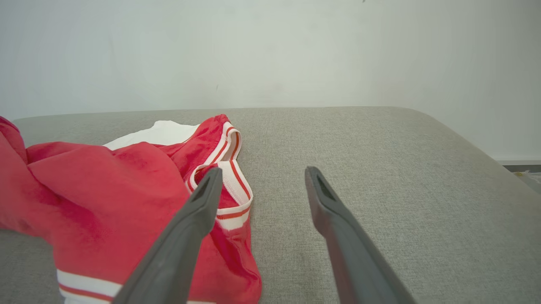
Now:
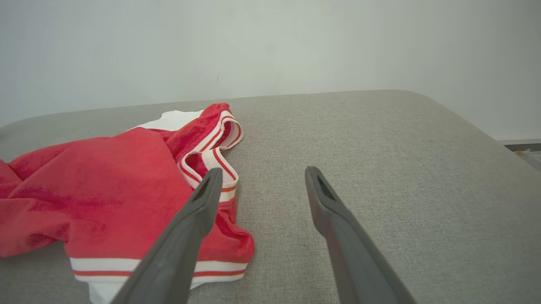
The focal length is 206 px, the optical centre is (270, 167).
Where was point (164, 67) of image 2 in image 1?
[162, 73]
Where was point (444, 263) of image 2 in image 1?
out of view
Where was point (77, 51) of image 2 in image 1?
[74, 53]
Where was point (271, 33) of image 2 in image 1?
[273, 45]
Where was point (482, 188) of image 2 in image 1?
[491, 221]
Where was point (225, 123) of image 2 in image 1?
moved
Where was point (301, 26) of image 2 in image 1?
[304, 39]
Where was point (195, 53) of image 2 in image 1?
[195, 61]
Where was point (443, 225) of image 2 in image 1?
[452, 263]
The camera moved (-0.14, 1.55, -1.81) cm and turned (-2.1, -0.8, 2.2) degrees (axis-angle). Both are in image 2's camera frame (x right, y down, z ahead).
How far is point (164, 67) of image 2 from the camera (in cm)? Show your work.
Same point in image 1: (162, 73)
Lens distortion: small
Without the rotation = (162, 73) rotated by (2.1, 0.8, -2.2) degrees = (160, 69)
Disparity in x = 160 − 164 = -4 px, too small to triangulate
Depth ≈ 58.8 cm
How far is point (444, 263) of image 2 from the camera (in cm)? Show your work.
Same point in image 1: out of view, so can't triangulate
Depth ≈ 16.1 cm
